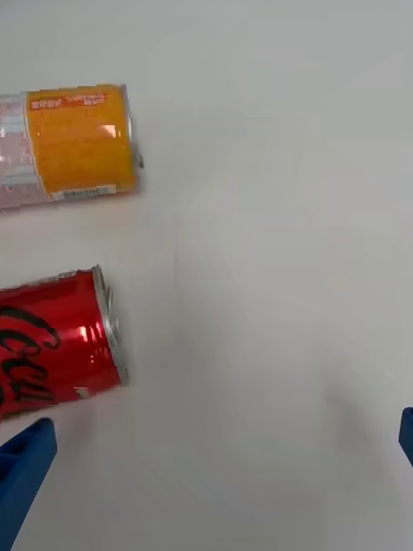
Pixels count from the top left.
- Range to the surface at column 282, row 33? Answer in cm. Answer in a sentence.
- I'd estimate 32.0 cm.
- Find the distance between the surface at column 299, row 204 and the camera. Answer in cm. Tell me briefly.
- About 26.0 cm.
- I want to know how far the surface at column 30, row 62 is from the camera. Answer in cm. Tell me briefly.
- Somewhere near 30.2 cm.
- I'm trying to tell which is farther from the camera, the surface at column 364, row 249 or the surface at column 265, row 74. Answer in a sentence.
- The surface at column 265, row 74 is deeper.
